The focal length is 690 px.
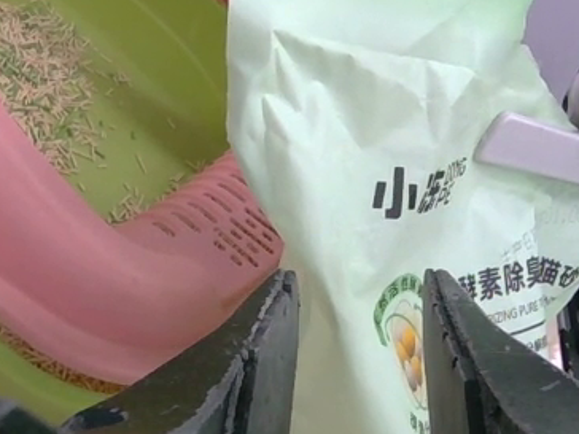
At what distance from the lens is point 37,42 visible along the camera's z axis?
448mm

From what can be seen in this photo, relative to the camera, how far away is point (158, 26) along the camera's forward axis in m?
0.471

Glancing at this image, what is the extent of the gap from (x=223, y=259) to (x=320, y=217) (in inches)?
5.44

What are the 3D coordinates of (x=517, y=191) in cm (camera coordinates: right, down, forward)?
(8.8, -1.0, 25.8)

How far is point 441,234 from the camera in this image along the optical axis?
0.213 meters

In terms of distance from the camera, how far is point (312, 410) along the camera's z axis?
7.46 inches

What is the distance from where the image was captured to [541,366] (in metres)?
0.090

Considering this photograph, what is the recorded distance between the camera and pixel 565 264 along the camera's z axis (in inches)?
11.47

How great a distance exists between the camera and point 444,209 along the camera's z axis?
0.210 m

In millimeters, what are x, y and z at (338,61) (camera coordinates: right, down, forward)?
(12, -36, 158)

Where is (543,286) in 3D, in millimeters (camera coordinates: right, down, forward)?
(109, 30, 286)

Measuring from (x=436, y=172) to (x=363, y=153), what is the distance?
0.031m

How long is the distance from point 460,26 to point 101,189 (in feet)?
0.910

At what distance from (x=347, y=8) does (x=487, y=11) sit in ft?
0.170

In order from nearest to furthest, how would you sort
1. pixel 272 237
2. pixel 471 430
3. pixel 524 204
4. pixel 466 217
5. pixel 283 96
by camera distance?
pixel 471 430 → pixel 283 96 → pixel 466 217 → pixel 524 204 → pixel 272 237

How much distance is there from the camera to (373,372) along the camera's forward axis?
181mm

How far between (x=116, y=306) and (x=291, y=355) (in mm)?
126

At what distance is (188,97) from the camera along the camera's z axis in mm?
484

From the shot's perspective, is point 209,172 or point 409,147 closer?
point 409,147

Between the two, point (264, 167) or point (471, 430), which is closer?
point (471, 430)

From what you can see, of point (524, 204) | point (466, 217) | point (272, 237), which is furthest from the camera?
point (272, 237)

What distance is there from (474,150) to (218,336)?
0.474 feet

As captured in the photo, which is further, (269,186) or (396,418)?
(396,418)
